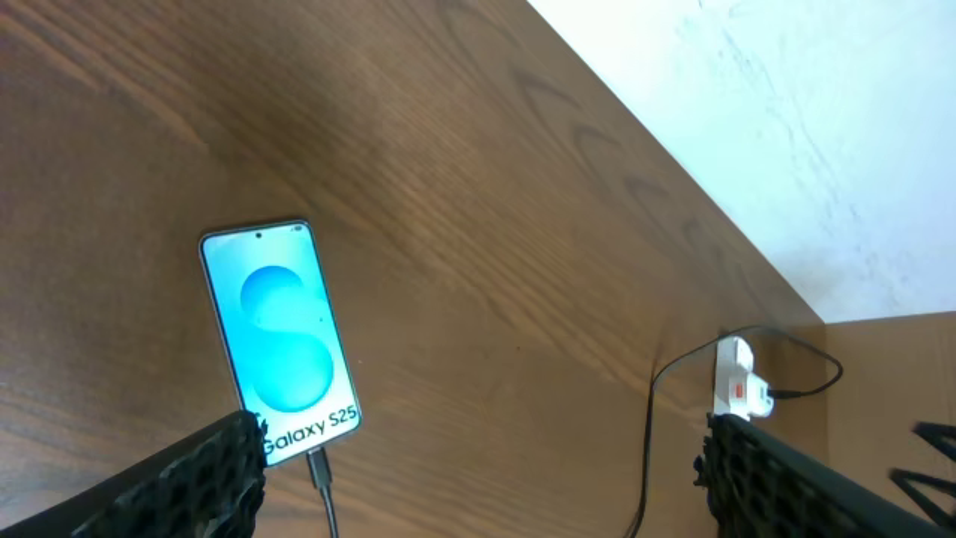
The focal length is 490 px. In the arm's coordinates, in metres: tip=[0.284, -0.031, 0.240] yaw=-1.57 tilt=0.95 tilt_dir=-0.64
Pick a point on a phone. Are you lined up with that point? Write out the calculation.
Phone: pixel (260, 259)
Going straight down, the gripper lands at: (202, 407)
Error right in the picture ~ 0.018 m
Error up in the picture ~ 0.090 m
Picture right, in the arm's axes = (cos(yaw), sin(yaw)) = (cos(-1.57), sin(-1.57)) = (0.001, -1.000)
Picture up, in the arm's axes = (-sin(yaw), cos(yaw)) = (1.000, 0.001)
Move = error right * picture right + error up * picture up = 0.018 * (0.001, -1.000) + 0.090 * (1.000, 0.001) = (0.090, -0.018) m
Target = tip + move = (0.284, -0.031) + (0.090, -0.018) = (0.374, -0.049) m
Distance to move = sqrt(0.090**2 + (-0.018)**2) = 0.092 m
Lined up (within 0.02 m)? 0.092 >= 0.02, so no
